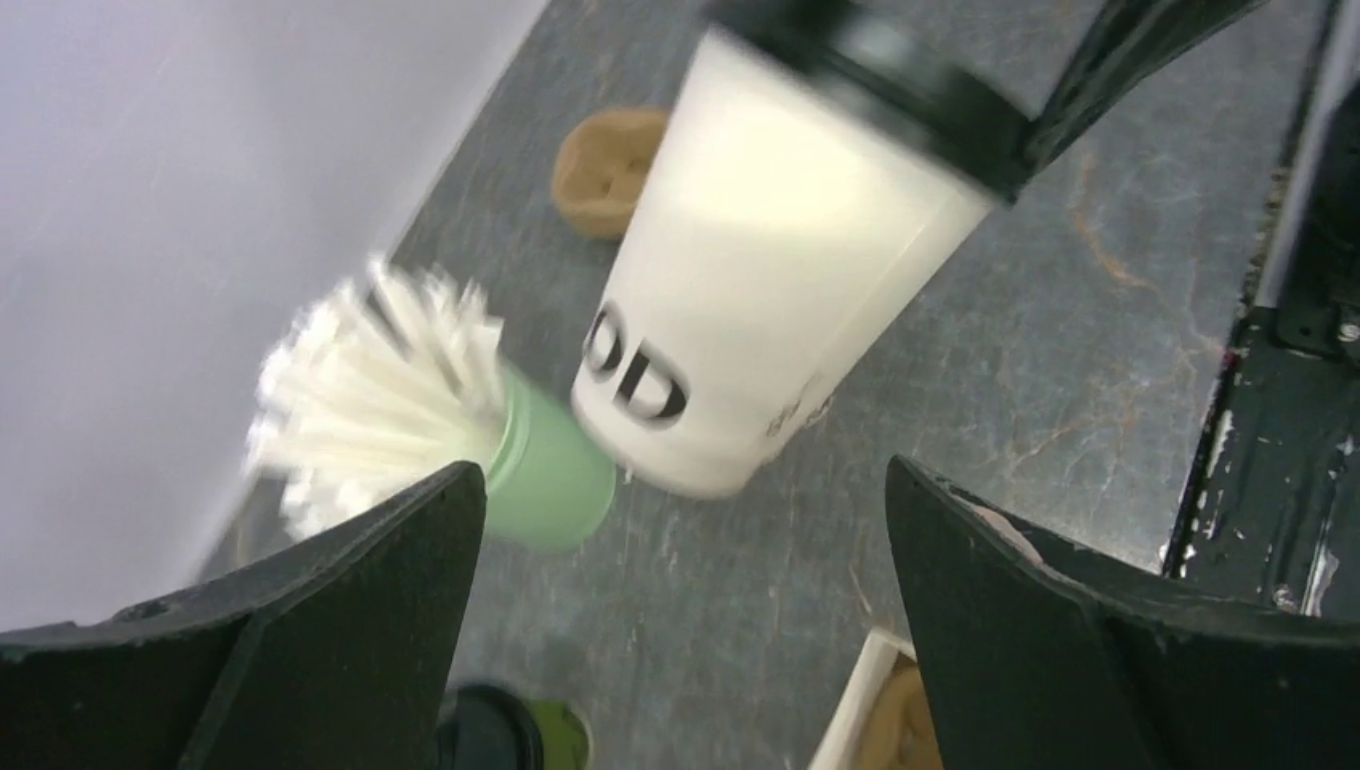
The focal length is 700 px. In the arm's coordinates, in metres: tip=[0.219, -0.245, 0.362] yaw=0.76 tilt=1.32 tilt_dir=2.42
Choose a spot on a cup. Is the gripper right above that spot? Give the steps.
Cup: pixel (833, 167)
Spot straight below the gripper: (857, 625)
Error right in the image ≈ 0.040 m (measured in the arm's xy plane; from this camera angle, the point appears left of the landing spot)
Error up in the image ≈ 0.051 m
Image right, in the arm's axes = (cos(yaw), sin(yaw)) = (cos(0.76), sin(0.76)) = (0.725, 0.689)
Image up, in the arm's axes = (-sin(yaw), cos(yaw)) = (-0.689, 0.725)
Move = error right × image right + error up × image up = 0.040 × (0.725, 0.689) + 0.051 × (-0.689, 0.725) = (-0.006, 0.065) m
New position = tip + move = (0.219, -0.245) + (-0.006, 0.065) = (0.213, -0.180) m
Length of the move = √((-0.006)² + 0.065²) = 0.065 m
Lined up (within 0.02 m)? 0.065 ≥ 0.02, so no
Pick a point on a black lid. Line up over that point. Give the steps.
Black lid: pixel (871, 64)
Spot straight below the gripper: (857, 625)
Error right in the image ≈ 0.050 m
Error up in the image ≈ 0.061 m
Image right, in the arm's axes = (cos(yaw), sin(yaw)) = (cos(0.76), sin(0.76)) = (0.725, 0.689)
Image up, in the arm's axes = (-sin(yaw), cos(yaw)) = (-0.689, 0.725)
Move = error right × image right + error up × image up = 0.050 × (0.725, 0.689) + 0.061 × (-0.689, 0.725) = (-0.006, 0.079) m
New position = tip + move = (0.219, -0.245) + (-0.006, 0.079) = (0.213, -0.166) m
Length of the move = √((-0.006)² + 0.079²) = 0.079 m
Lined up already (within 0.02 m)? 0.079 ≥ 0.02, so no
